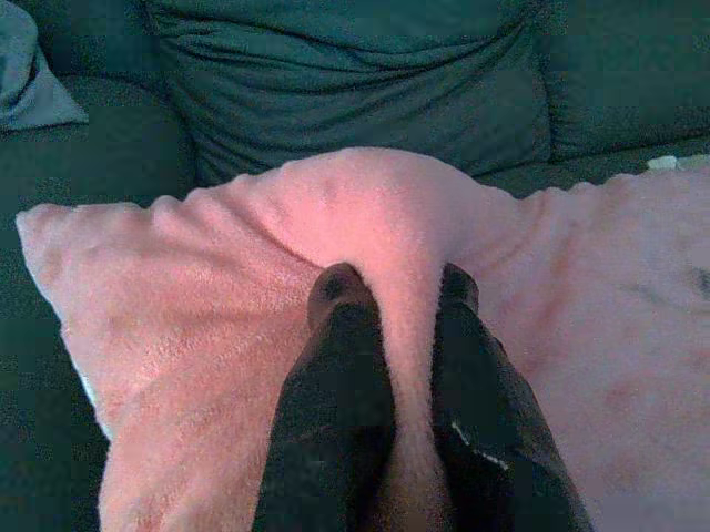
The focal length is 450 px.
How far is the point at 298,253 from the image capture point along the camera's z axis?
0.12 m

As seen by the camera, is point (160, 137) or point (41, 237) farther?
point (160, 137)

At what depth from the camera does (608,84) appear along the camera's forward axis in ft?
2.04

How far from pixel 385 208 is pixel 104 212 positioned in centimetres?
10.9

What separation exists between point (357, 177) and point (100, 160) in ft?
1.31

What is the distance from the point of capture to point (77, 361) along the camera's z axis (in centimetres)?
11.5

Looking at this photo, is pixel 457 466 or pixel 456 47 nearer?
pixel 457 466

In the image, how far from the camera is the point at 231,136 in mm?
531

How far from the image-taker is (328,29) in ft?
1.64

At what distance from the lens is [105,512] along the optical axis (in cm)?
8.5

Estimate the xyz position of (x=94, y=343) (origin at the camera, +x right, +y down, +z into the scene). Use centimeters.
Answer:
(-6.7, 1.9, 11.4)

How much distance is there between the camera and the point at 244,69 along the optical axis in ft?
1.66

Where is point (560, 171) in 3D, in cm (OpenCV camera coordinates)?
(27.1, -13.1, 60.4)

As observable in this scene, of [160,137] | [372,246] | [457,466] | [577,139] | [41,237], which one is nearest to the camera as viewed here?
[457,466]

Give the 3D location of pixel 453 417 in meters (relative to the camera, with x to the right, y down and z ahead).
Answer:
(0.012, 0.019, 0.057)

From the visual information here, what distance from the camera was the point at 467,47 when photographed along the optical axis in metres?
0.56

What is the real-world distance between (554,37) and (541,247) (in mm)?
607

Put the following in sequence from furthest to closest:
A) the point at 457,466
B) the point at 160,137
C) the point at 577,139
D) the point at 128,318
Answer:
the point at 577,139 > the point at 160,137 > the point at 128,318 > the point at 457,466

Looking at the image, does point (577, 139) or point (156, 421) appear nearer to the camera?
point (156, 421)

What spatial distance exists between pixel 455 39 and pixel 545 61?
0.16m

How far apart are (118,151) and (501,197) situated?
0.43 m

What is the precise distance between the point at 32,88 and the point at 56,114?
0.03 m

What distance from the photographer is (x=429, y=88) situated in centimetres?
56.1
